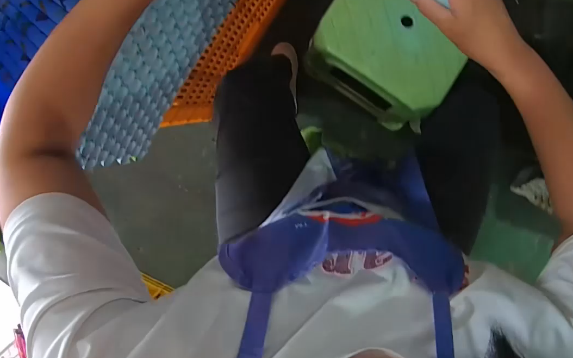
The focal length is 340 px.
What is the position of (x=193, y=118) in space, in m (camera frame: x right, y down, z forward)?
(-0.294, -0.193, 1.026)

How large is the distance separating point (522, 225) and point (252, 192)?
1.093m

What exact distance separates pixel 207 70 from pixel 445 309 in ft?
2.712

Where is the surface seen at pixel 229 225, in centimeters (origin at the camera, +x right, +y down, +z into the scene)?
(-9.8, 8.1, 56.9)

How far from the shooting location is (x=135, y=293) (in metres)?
0.225

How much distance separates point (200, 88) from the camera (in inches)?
35.51

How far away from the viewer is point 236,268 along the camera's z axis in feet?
0.884

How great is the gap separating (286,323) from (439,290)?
0.409 feet

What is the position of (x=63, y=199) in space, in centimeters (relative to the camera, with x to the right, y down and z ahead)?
(-17.1, 1.7, 21.7)

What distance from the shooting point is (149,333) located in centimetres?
17.7

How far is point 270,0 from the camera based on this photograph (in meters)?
0.951

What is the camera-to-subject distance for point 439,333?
208mm

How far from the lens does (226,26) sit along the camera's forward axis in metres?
0.789

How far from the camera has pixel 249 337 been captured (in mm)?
207

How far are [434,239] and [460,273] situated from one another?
0.168 feet

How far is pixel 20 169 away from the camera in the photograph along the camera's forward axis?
0.720 feet

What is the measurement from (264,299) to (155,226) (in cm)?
123.1
